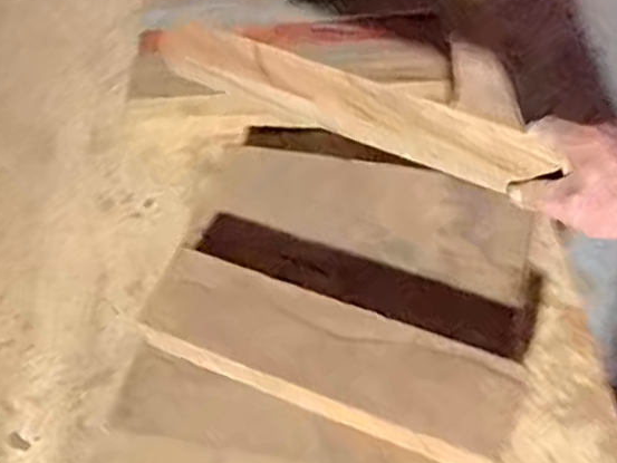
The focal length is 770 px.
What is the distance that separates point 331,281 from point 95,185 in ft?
1.121

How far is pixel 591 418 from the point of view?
2.228 feet

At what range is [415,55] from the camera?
0.909 metres

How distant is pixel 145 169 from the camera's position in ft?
2.996

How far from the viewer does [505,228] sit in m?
0.760

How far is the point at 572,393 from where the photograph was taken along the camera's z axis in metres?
0.695

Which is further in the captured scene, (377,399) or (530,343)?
(530,343)

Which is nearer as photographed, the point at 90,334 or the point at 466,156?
the point at 466,156

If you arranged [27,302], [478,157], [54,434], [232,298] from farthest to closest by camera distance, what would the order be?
[27,302] → [54,434] → [232,298] → [478,157]

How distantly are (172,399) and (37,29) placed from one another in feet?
1.955

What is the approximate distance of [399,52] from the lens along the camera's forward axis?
2.990ft

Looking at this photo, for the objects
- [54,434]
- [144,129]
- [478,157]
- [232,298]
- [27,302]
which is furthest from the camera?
[144,129]

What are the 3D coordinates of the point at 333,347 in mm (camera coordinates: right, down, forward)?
(22, 99, 641)

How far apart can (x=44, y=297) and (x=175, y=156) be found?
0.215m

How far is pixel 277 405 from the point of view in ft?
2.233

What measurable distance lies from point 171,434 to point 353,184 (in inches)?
11.91

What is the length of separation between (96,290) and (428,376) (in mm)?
402

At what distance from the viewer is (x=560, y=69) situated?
1.896 meters

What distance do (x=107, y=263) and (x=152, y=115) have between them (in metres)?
0.198

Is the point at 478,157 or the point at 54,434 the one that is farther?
the point at 54,434

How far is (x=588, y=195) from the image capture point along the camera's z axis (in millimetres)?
514

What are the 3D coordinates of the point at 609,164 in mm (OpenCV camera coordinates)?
(205, -45, 511)

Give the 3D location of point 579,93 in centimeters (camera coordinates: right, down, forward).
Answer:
(67.7, -34.1, 189.4)
